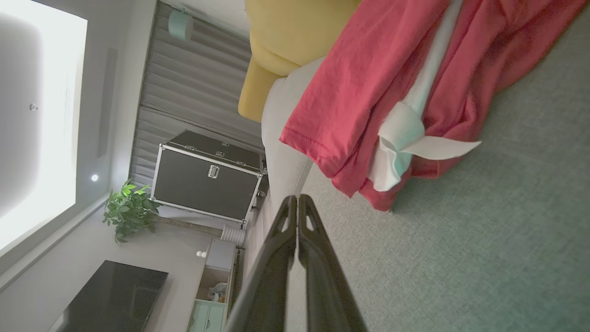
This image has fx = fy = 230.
Q1. Okay, the spot at pixel (162, 261) versus the spot at pixel (436, 42): which one's closer to the camera?
A) the spot at pixel (436, 42)
B) the spot at pixel (162, 261)
A1. A

Q2. camera to the spot at pixel (407, 277) distance pls
A) 9 centimeters
B) 5 centimeters
C) 3 centimeters
D) 15 centimeters
A2. D

Q3. distance the spot at pixel (162, 261) and the spot at pixel (217, 269)
A) 83 centimeters
B) 124 centimeters
A3. A

Q4. How do the spot at pixel (269, 69) and the spot at pixel (217, 269) compare, which is closer to the camera?
A) the spot at pixel (269, 69)
B) the spot at pixel (217, 269)
A4. A

Q5. What's the distance to the spot at pixel (183, 185) from the camera position?
A) 170 centimeters
B) 420 centimeters
C) 267 centimeters
A5. C

Q6. Could you estimate how far the spot at pixel (133, 31) is from the camera?
A) 1125 centimeters
B) 716 centimeters
C) 290 centimeters
D) 455 centimeters
A6. C

Q7. Distance between the spot at pixel (269, 69) and the spot at pixel (183, 185) please
A) 163 centimeters
B) 79 centimeters
A7. A

